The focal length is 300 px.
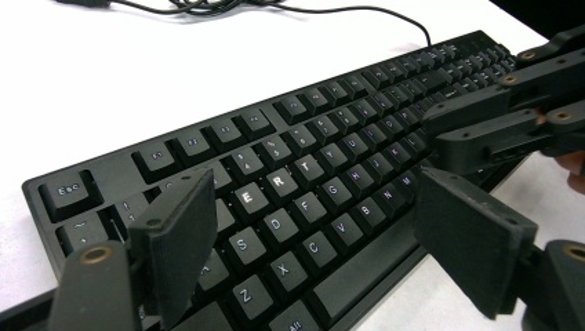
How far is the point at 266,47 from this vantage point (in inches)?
9.90

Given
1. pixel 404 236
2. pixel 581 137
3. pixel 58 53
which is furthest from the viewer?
pixel 58 53

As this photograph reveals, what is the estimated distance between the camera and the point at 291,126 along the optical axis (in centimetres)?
18.3

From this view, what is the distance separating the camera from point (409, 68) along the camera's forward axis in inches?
9.72

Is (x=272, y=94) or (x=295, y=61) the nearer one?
(x=272, y=94)

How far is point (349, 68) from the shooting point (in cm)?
26.6

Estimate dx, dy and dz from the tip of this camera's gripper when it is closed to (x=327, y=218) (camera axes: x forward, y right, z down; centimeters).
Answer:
(4.2, 0.9, 2.0)

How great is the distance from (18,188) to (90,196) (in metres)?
0.046

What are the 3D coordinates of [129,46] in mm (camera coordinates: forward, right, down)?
(211, -116, -85)

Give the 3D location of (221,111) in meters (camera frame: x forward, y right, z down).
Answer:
(0.200, -0.047, -0.037)

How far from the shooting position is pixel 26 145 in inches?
6.01

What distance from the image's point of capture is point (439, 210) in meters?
0.078

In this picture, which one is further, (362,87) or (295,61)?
(295,61)

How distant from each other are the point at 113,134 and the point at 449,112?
182 millimetres

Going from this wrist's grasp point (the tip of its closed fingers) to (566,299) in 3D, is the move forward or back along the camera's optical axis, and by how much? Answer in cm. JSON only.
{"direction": "back", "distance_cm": 6.3}

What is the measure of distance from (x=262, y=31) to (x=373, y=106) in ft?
0.409

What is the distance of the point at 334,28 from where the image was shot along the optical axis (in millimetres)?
297

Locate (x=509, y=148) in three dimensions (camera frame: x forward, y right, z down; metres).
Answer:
(0.135, 0.098, -0.008)

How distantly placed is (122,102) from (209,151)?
0.246 feet

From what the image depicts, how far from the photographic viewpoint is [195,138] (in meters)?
0.155

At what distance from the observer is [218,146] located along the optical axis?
159mm

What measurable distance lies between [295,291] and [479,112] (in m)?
0.125

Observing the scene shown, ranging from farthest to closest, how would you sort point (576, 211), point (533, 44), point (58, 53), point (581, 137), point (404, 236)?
point (533, 44), point (576, 211), point (58, 53), point (404, 236), point (581, 137)

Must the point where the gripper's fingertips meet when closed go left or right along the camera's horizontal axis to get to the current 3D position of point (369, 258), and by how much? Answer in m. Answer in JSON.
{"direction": "right", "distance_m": 0.028}

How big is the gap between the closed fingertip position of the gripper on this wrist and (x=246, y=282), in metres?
0.052

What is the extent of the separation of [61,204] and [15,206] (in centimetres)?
3.6
